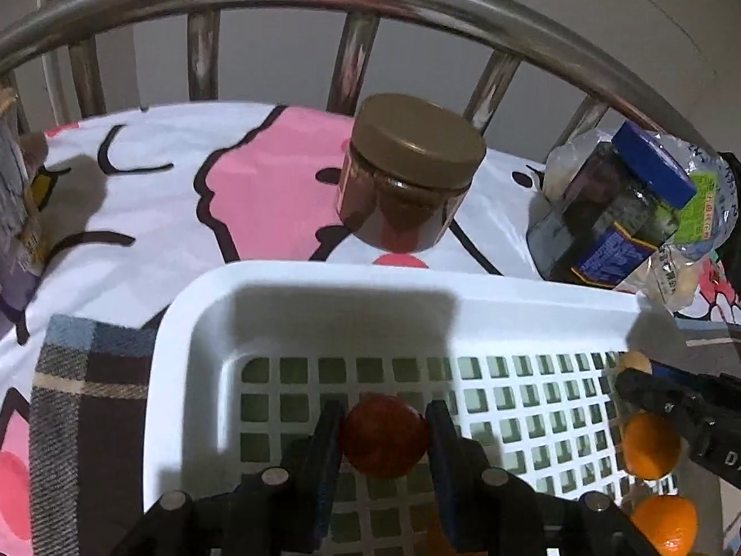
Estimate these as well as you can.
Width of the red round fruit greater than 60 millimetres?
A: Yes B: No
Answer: B
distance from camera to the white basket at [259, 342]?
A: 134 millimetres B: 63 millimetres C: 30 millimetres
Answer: A
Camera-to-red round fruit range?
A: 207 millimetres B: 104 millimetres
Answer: B
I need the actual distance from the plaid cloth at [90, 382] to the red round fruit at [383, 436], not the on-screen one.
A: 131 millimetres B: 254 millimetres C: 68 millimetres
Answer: A
